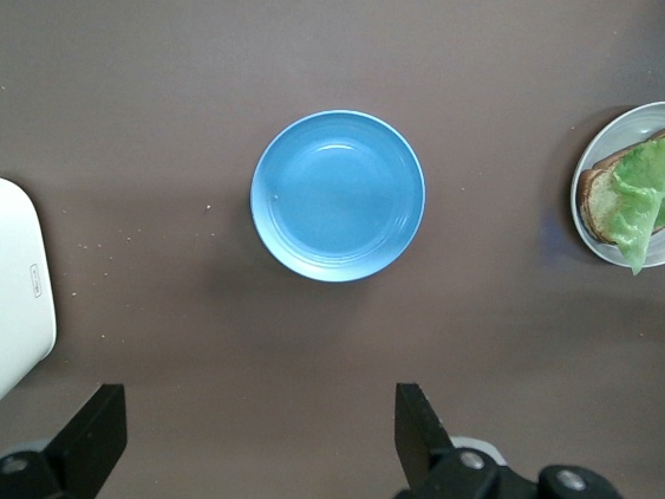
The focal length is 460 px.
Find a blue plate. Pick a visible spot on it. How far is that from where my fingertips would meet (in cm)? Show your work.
Where the fingertips would meet: at (262, 393), depth ~ 16.4 cm
Blue plate: at (338, 192), depth ~ 53.4 cm
Forward = object depth - fingertip depth = 53.4 - 16.4 = 37.0 cm
Right of the fingertips ~ 6.6 cm
Down from the fingertips ~ -9.5 cm
Straight-line distance = sqrt(forward**2 + right**2 + down**2) = sqrt(37.0**2 + 6.6**2 + (-9.5)**2) = 38.8 cm
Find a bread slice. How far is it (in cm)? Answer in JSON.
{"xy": [598, 200], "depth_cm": 53.1}
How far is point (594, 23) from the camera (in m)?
0.511
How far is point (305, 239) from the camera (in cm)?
54.4
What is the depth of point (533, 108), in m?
0.529
